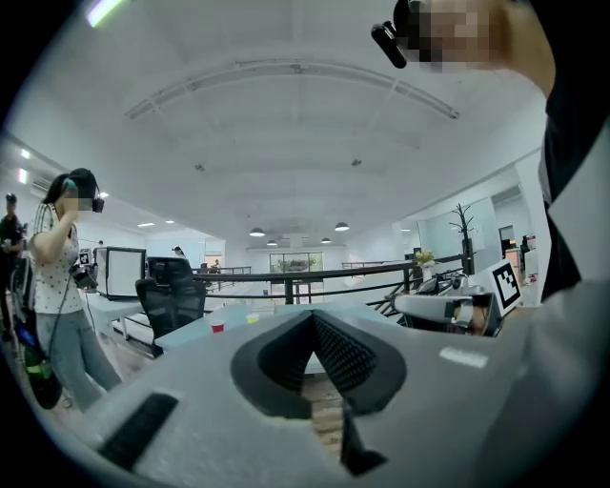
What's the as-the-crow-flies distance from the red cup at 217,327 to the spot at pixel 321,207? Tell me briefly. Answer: Looks like 550 centimeters.
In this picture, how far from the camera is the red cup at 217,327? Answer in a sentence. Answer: The red cup at 217,327 sits about 58 centimeters away.
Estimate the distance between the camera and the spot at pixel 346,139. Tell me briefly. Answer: Close to 269 centimeters.
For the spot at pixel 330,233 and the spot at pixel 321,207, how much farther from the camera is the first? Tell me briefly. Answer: Roughly 95 centimeters.
